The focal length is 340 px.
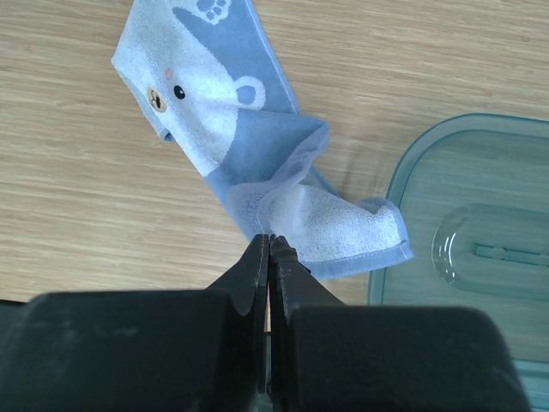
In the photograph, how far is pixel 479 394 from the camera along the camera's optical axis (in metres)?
0.029

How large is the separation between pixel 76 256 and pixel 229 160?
197mm

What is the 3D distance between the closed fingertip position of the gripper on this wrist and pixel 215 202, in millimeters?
217

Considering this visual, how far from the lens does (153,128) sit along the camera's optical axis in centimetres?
34.8

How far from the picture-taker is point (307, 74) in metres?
0.346

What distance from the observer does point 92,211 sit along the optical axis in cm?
35.5

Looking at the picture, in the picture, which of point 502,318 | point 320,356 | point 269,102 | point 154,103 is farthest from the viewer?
point 502,318

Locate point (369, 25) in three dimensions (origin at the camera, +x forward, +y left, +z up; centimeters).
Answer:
(34.2, -9.6, 18.5)

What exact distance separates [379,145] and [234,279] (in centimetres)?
29.9

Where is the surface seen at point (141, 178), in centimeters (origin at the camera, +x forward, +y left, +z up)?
(35.3, 14.1, 2.9)

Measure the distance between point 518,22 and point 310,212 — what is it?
1.007ft

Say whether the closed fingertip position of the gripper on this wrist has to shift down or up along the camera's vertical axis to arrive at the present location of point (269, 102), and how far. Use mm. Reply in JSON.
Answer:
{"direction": "up", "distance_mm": 124}

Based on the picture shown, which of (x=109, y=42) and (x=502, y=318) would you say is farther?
(x=502, y=318)

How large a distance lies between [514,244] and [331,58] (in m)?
0.282

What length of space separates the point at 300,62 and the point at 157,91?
14.6 centimetres

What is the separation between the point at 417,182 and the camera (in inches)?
14.06

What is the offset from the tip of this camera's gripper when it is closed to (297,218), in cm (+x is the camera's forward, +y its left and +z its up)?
(11.8, -2.0, 0.8)

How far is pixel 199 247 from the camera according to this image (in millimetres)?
361

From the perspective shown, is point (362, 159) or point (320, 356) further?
point (362, 159)

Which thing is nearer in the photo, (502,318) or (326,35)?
(326,35)

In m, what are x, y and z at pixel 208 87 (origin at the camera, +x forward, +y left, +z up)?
(0.336, 0.068, 0.119)

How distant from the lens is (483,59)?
0.348m

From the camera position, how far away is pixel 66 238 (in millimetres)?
358

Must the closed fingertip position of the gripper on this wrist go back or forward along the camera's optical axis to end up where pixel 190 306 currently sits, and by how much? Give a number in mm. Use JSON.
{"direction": "back", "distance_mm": 115}

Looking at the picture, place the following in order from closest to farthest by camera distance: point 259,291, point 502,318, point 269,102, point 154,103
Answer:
point 259,291
point 154,103
point 269,102
point 502,318

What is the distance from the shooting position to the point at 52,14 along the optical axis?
33.5 cm

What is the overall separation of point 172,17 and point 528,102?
0.380m
